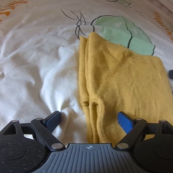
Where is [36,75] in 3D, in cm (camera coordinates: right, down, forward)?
(-7.4, -1.7, 15.3)

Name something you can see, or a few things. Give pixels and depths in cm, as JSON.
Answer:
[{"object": "white bed sheet", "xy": [23, 65], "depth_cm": 15.2}, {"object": "mustard-yellow knitted garment", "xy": [120, 80], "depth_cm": 17.2}]

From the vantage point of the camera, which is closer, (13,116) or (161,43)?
(13,116)

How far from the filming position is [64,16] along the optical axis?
258 mm

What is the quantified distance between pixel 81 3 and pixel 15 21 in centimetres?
27.2

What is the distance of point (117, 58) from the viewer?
192 mm

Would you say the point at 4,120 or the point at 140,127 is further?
the point at 4,120

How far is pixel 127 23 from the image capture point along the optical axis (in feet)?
1.162

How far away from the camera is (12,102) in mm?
122

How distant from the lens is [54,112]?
0.413ft

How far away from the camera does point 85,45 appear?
0.198m

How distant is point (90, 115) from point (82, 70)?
0.073 metres

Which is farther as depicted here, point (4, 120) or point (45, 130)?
point (4, 120)

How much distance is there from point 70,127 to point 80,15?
315 mm

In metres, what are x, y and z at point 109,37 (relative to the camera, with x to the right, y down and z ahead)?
(0.059, -0.129, 0.268)

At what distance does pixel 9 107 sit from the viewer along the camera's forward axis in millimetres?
117

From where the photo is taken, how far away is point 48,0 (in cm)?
29.5

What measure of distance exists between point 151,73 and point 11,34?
30.1cm
